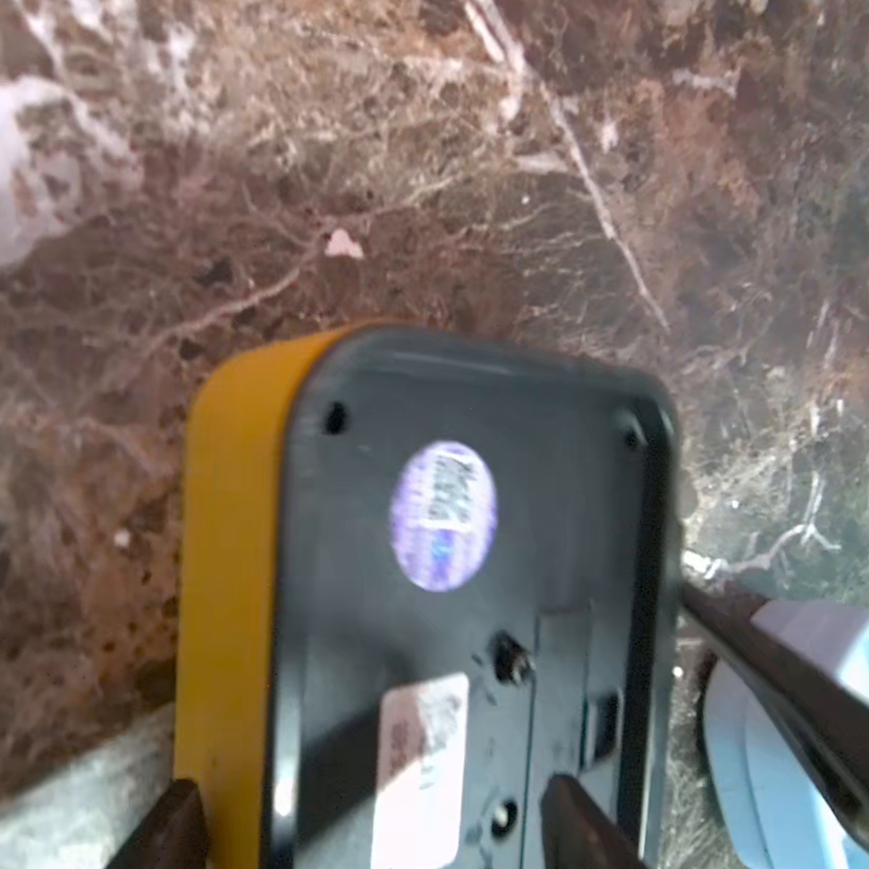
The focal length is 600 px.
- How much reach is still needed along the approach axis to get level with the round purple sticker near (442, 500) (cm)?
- Close to 2.5 cm.
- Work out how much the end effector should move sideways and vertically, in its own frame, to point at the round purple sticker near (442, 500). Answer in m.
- Move the gripper 0.012 m to the right and 0.038 m up.
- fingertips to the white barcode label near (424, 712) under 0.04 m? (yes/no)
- Yes.
